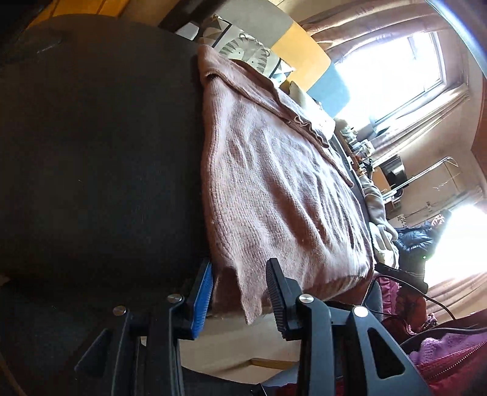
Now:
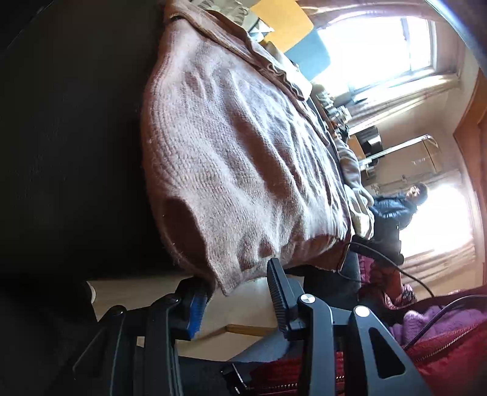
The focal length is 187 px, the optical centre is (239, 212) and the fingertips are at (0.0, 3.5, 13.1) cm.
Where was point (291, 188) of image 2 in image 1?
[316, 242]
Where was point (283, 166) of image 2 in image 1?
[310, 224]
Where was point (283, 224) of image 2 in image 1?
[309, 271]
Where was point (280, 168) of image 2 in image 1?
[307, 226]
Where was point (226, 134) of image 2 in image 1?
[265, 200]
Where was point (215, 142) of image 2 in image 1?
[258, 209]
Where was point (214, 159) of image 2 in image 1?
[256, 228]
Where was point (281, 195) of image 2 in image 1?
[308, 248]
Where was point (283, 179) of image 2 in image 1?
[310, 235]
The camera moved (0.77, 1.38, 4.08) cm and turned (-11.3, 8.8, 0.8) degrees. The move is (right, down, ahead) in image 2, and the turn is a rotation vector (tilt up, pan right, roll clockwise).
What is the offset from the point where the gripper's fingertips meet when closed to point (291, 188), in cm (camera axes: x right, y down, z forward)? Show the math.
In image 1: (316, 242)
Lens distortion: too large to triangulate
Estimated depth ≈ 17.3 cm
Right of the camera ≈ 5.0 cm
Down from the camera ≈ -2.2 cm
From the fingertips = (right, down, depth) − fingertips = (5.0, -2.2, 17.3) − (0.0, 3.5, 13.1) = (5.0, -5.7, 4.2) cm
Between the fingers? no
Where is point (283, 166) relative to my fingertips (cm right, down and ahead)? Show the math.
In image 1: (310, 224)
Lens distortion: too large to triangulate
Estimated depth ≈ 16.9 cm
Right of the camera ≈ 4.1 cm
Down from the camera ≈ -4.3 cm
From the fingertips = (right, down, depth) − fingertips = (4.1, -4.3, 16.9) − (0.0, 3.5, 13.1) = (4.1, -7.8, 3.8) cm
Between the fingers? no
